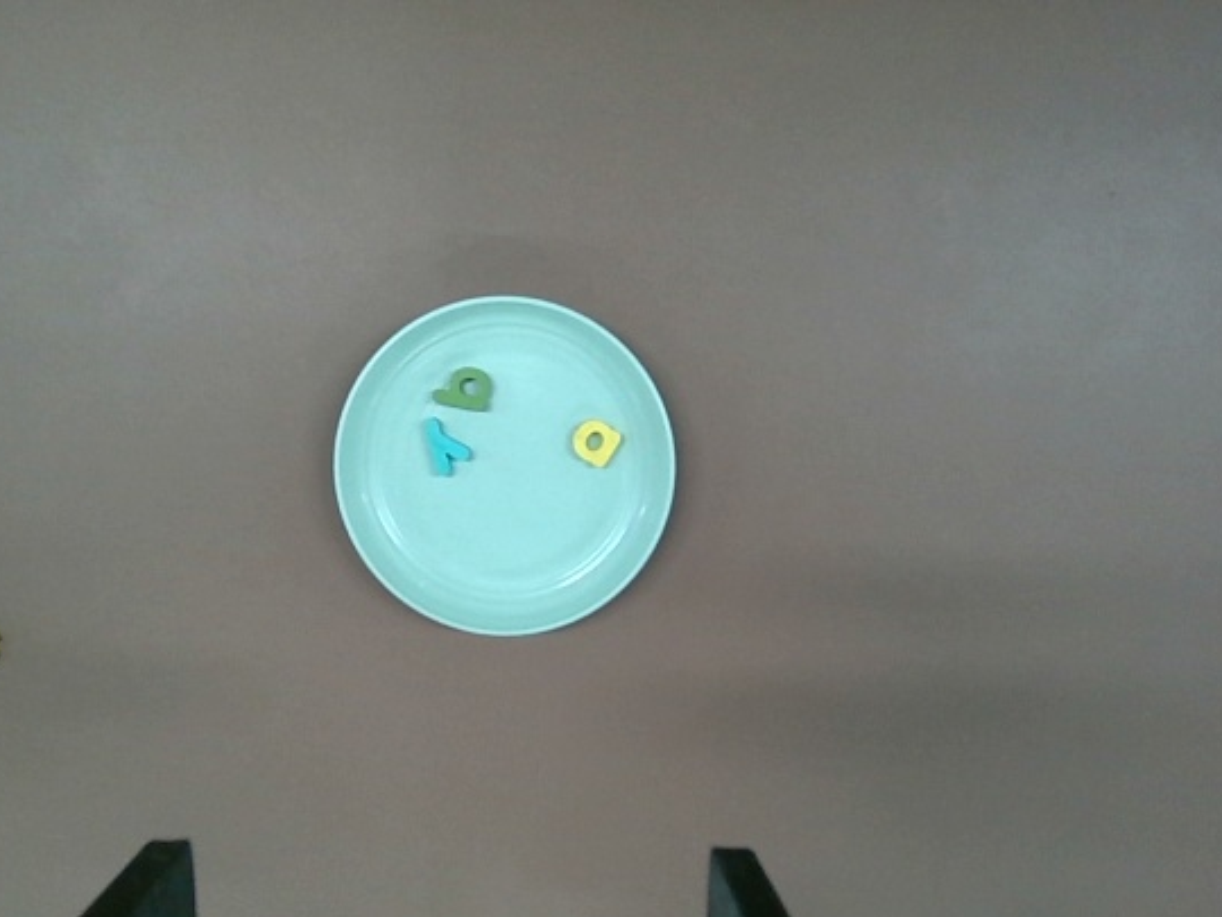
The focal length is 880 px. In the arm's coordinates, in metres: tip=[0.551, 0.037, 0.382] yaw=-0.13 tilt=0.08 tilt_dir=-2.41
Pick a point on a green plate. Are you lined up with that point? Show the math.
Green plate: pixel (512, 546)
Where the gripper would land: (525, 535)
Error right in the image ≈ -0.008 m
Error up in the image ≈ -0.007 m
Image right, in the arm's axes = (cos(yaw), sin(yaw)) = (cos(-0.13), sin(-0.13)) = (0.992, -0.130)
Image up, in the arm's axes = (-sin(yaw), cos(yaw)) = (0.130, 0.992)
Move = error right × image right + error up × image up = -0.008 × (0.992, -0.130) + (-0.007) × (0.130, 0.992) = (-0.009, -0.006) m
Goal = tip + move = (0.551, 0.037) + (-0.009, -0.006) = (0.542, 0.031) m
Distance to move = √((-0.009)² + (-0.006)²) = 0.011 m
Lined up (within 0.02 m)? 0.011 < 0.02, so yes
